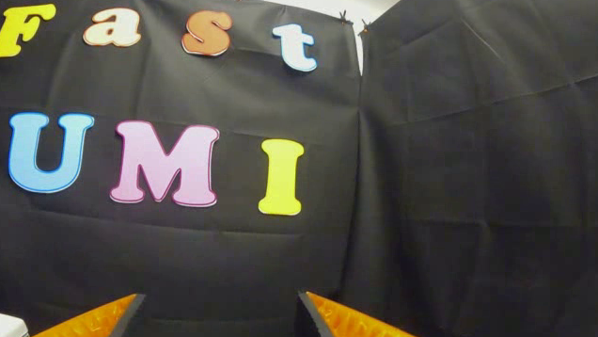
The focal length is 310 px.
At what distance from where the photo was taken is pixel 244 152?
3.592ft

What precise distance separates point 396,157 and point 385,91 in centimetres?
32.1

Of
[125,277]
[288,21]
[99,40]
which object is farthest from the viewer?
[288,21]

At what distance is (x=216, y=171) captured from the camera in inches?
40.71

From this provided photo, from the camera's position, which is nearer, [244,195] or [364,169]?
[244,195]

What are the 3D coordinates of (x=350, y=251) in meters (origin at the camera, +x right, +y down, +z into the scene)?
(0.214, 0.369, 1.169)

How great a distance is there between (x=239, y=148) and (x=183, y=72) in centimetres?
40.7

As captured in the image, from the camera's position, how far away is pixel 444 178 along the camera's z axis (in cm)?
90.7

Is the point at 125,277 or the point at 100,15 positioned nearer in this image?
the point at 125,277

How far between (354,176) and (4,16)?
6.066 ft

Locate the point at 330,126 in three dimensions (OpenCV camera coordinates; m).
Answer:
(0.134, -0.195, 1.257)

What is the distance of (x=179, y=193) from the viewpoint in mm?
959

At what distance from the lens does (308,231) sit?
1131 mm

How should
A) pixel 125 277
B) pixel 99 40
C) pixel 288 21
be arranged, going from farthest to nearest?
pixel 288 21 → pixel 99 40 → pixel 125 277

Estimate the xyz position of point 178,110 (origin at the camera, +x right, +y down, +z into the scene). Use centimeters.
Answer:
(-42.7, -24.4, 103.1)

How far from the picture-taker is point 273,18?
1301 mm

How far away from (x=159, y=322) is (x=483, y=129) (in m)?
1.24

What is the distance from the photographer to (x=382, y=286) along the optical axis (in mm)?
1018

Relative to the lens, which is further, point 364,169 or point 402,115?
point 364,169

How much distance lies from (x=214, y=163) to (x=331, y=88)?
64.1cm

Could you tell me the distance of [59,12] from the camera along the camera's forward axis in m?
0.89

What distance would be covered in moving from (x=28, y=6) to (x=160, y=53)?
0.81 meters

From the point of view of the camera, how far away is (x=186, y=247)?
928mm
